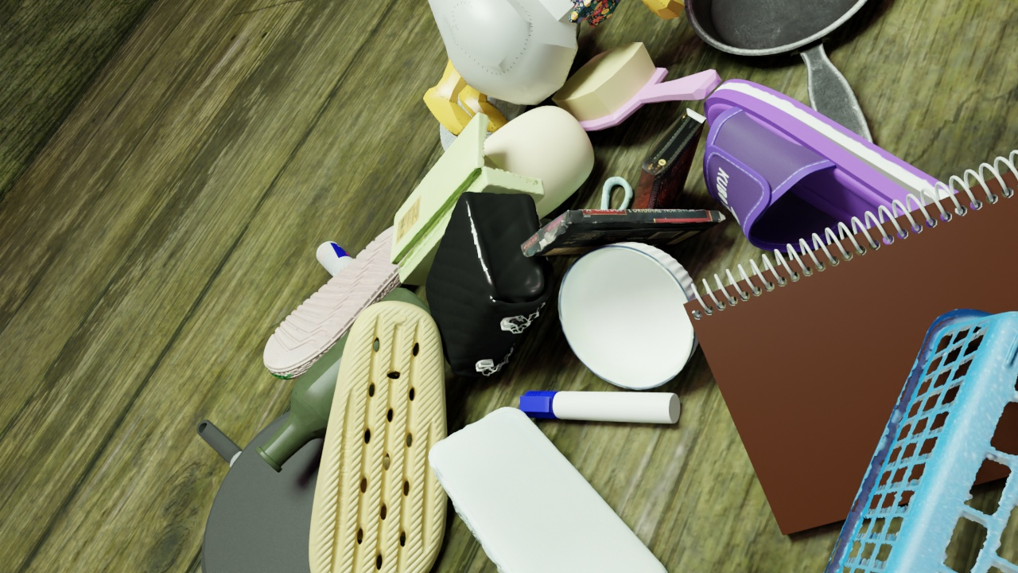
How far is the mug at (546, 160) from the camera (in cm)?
75.0
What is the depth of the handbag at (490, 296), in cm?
65.6
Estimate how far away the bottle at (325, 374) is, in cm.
71.0
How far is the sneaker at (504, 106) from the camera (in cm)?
85.6
